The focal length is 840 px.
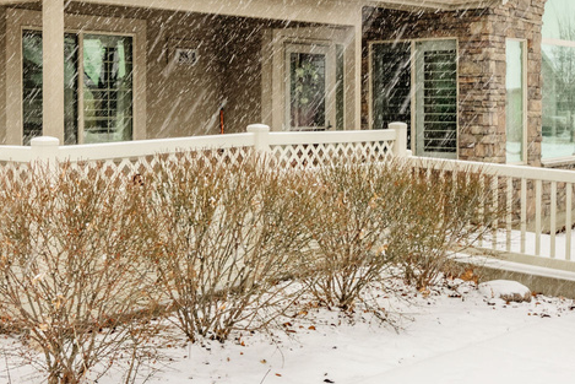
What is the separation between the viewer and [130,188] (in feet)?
19.8

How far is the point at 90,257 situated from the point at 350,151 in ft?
14.9

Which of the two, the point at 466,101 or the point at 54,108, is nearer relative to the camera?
the point at 54,108

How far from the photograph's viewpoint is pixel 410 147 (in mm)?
12916

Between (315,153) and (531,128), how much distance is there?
505 cm

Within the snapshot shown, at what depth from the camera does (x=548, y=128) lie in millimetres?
13572

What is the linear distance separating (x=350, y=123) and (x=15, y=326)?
261 inches

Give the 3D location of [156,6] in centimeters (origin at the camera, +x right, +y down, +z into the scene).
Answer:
(-138, -196, 868)

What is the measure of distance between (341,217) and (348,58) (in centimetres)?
465

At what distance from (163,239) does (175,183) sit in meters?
0.44

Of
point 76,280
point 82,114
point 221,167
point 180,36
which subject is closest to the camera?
point 76,280

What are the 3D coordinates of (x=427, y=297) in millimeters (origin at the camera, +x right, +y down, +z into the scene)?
(1366, 1037, 8743)

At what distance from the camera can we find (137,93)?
11.3 metres

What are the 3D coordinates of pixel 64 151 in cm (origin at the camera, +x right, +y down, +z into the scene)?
(-173, -31, 635)

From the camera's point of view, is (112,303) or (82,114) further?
(82,114)

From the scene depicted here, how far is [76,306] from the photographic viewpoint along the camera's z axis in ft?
17.8

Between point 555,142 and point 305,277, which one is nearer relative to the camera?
point 305,277

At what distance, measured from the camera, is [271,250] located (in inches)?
268

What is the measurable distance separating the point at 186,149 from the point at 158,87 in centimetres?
473

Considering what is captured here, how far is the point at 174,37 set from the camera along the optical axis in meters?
12.1

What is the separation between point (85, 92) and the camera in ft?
35.2

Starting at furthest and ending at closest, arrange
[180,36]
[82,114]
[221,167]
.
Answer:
[180,36], [82,114], [221,167]

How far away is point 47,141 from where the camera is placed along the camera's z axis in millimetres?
6163
